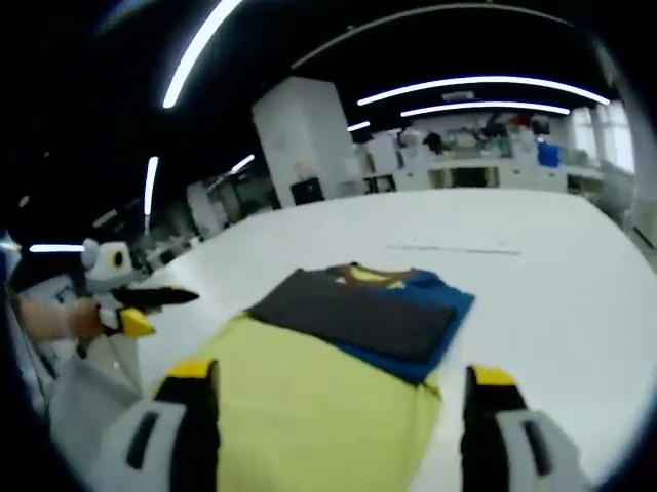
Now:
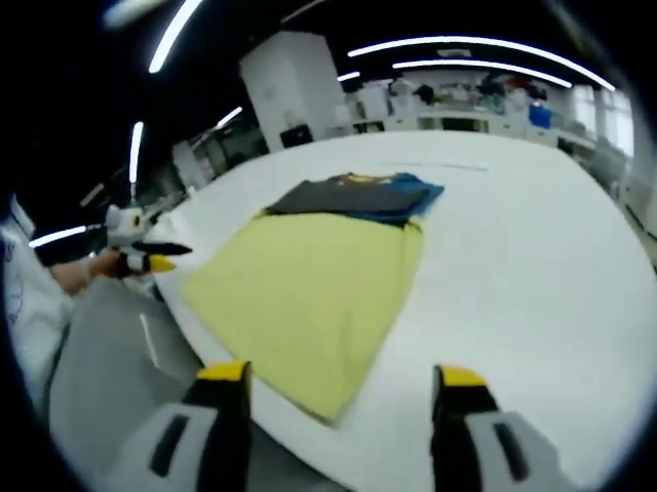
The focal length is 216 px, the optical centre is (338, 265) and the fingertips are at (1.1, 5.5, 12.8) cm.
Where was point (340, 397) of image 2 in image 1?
out of view
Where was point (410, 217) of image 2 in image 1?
[427, 375]
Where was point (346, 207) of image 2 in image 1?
[345, 336]
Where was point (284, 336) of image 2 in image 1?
out of view
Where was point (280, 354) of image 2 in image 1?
out of view
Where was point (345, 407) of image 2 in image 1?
out of view
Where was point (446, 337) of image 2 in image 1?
out of view
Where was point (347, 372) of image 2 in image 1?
out of view
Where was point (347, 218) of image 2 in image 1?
[345, 354]
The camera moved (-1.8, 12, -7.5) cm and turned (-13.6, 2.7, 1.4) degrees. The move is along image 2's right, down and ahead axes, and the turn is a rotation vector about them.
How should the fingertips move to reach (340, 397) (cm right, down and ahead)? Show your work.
In image 1: out of view, so can't triangulate
Depth by eye ≈ 13.9 cm
Right of the camera ≈ 0.2 cm
Down from the camera ≈ 9.8 cm
From the fingertips = (right, down, depth) - fingertips = (0.2, 9.8, 13.9) - (1.1, 5.5, 12.8) = (-0.9, 4.3, 1.1) cm
Between the fingers? no
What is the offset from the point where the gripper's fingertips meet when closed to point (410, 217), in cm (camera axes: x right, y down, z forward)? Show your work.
In image 1: (427, 375)
Lens distortion: too large to triangulate
Depth by eye ≈ 26.9 cm
Right of the camera ≈ 9.5 cm
Down from the camera ≈ -6.4 cm
From the fingertips = (right, down, depth) - fingertips = (9.5, -6.4, 26.9) - (1.1, 5.5, 12.8) = (8.4, -11.9, 14.1) cm
Between the fingers? no
